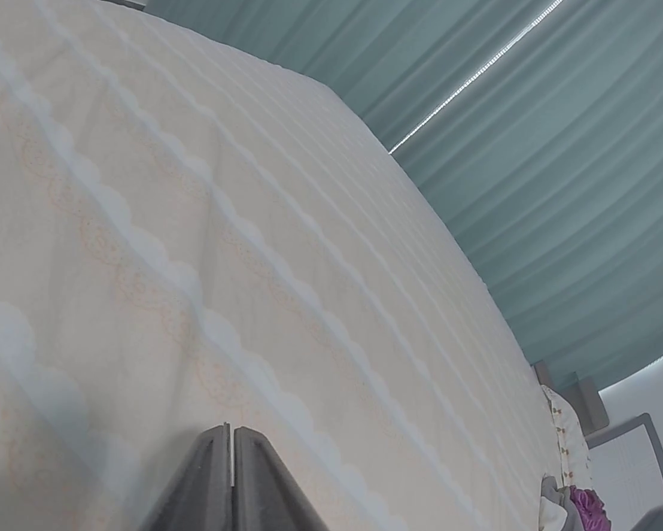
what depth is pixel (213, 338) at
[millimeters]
~134 mm.
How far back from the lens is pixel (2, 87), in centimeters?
~9.8 cm.
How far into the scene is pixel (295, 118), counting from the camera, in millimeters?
~466 mm.
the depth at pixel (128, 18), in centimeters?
~26.9 cm.
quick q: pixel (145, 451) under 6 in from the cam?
Yep.
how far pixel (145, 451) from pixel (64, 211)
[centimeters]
~11.0 cm.
